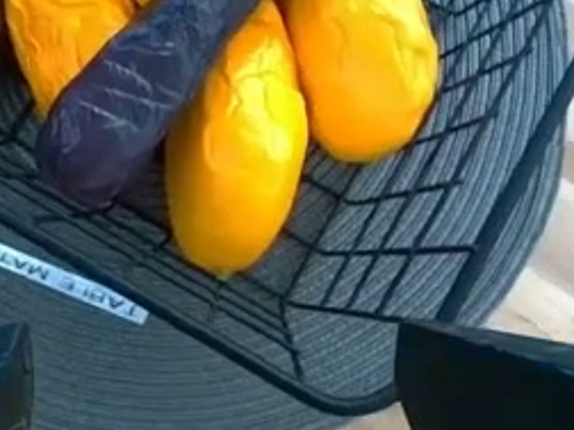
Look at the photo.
<question>Checking: how far is the surface at [46, 321] from my camera right now?
A: 48 mm
B: 166 mm
C: 310 mm
D: 89 mm</question>
<answer>C</answer>
<question>For my depth test, please say which of the surface at [465, 399] and the surface at [417, 117] is the farther object.
A: the surface at [417, 117]
B: the surface at [465, 399]</question>
<answer>A</answer>
<question>What's the camera's distance to the surface at [570, 265]?
A: 246 mm
B: 357 mm
C: 170 mm
D: 518 mm</question>
<answer>B</answer>
<question>Roughly how far is the surface at [320, 146] from the surface at [46, 321] in the actual scene?
A: 146 mm
B: 71 mm</question>
<answer>A</answer>
